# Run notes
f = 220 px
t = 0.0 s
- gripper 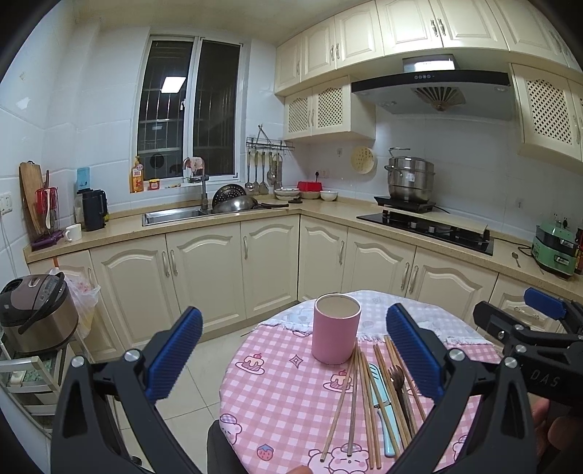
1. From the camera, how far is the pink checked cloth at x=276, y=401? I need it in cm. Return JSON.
{"result_cm": 28.5}
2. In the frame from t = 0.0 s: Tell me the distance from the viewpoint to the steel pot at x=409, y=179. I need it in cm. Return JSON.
{"result_cm": 105.0}
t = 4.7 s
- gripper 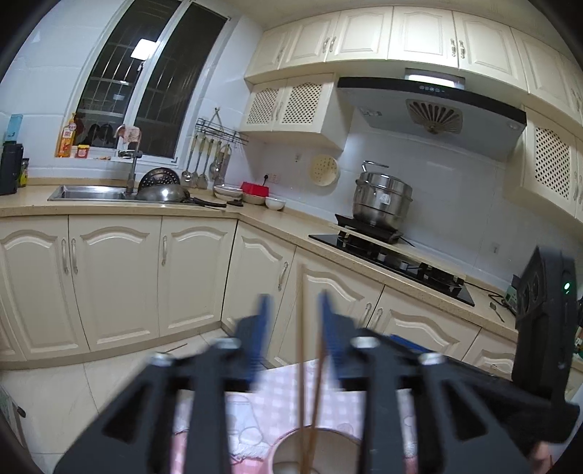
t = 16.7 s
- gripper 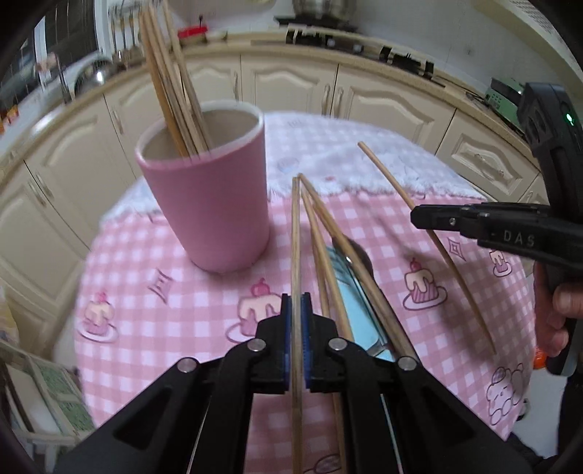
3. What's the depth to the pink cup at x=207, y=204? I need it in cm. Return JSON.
{"result_cm": 11.6}
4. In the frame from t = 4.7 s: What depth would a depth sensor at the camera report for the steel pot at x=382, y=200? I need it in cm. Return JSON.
{"result_cm": 93.3}
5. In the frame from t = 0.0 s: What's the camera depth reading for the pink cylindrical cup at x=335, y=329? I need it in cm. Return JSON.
{"result_cm": 34.0}
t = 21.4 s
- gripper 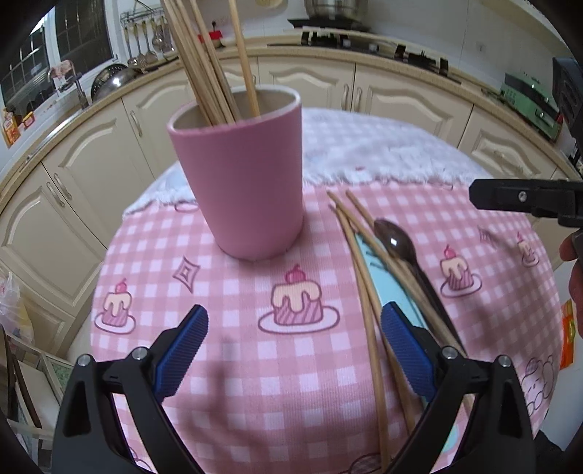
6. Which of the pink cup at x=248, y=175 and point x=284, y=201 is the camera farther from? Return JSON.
{"result": "point x=284, y=201"}
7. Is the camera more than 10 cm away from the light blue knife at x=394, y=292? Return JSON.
{"result": true}
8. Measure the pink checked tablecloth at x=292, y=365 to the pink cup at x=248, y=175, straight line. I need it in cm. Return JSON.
{"result_cm": 11.7}
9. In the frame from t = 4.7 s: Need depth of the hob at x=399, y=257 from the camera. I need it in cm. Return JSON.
{"result_cm": 83.6}
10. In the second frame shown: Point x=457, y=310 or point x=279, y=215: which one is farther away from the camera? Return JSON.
{"result": "point x=279, y=215"}
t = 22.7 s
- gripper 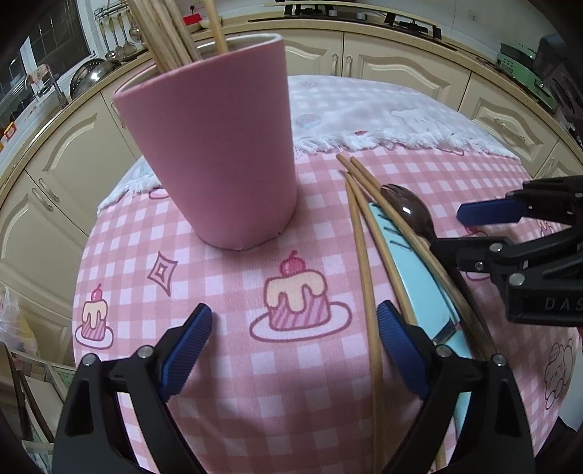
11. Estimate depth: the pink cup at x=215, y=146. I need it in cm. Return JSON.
{"result_cm": 7.6}
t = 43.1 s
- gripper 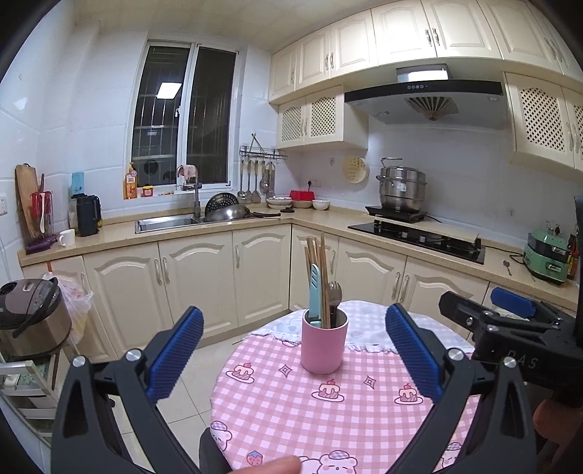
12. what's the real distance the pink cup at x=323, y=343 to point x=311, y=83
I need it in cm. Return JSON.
{"result_cm": 165.0}
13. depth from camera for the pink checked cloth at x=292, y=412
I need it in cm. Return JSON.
{"result_cm": 28.0}
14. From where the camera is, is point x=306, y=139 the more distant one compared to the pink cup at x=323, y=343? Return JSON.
{"result": true}
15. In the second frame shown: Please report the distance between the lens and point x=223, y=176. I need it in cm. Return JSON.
{"result_cm": 163.9}
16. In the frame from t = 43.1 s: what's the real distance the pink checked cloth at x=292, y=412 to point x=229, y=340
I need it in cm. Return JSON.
{"result_cm": 125.0}
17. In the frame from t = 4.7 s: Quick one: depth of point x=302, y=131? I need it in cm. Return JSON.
{"result_cm": 123.0}
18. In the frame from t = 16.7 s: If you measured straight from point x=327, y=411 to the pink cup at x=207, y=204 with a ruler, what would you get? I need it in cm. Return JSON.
{"result_cm": 15.6}
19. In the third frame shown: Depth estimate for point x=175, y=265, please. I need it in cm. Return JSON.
{"result_cm": 18.0}
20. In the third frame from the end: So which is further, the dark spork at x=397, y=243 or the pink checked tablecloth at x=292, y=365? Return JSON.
{"result": "dark spork"}
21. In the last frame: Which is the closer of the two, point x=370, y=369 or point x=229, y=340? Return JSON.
{"result": "point x=370, y=369"}
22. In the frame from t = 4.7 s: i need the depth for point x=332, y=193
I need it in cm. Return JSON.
{"result_cm": 148.1}
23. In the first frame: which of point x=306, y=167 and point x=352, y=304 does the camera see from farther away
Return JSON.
{"result": "point x=306, y=167"}
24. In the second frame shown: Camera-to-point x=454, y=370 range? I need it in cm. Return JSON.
{"result_cm": 6.4}
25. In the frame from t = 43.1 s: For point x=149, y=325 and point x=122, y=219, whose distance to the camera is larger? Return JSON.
{"result": "point x=122, y=219"}
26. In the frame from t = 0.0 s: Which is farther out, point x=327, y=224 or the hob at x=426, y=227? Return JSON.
{"result": "point x=327, y=224"}
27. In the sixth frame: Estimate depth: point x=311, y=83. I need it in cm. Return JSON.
{"result_cm": 132.1}
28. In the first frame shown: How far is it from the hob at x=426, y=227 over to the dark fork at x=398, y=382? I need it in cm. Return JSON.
{"result_cm": 85.7}
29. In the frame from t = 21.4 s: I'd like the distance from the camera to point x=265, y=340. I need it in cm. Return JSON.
{"result_cm": 13.9}
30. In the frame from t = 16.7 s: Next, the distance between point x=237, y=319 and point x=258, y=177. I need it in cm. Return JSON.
{"result_cm": 10.4}
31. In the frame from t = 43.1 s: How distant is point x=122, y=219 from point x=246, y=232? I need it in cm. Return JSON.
{"result_cm": 94.5}
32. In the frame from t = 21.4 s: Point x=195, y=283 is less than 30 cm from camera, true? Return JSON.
{"result": true}
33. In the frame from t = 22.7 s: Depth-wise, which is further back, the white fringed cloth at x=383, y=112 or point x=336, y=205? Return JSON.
{"result": "white fringed cloth at x=383, y=112"}
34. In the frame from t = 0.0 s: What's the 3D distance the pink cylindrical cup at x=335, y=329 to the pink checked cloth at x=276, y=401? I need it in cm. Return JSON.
{"result_cm": 15.1}
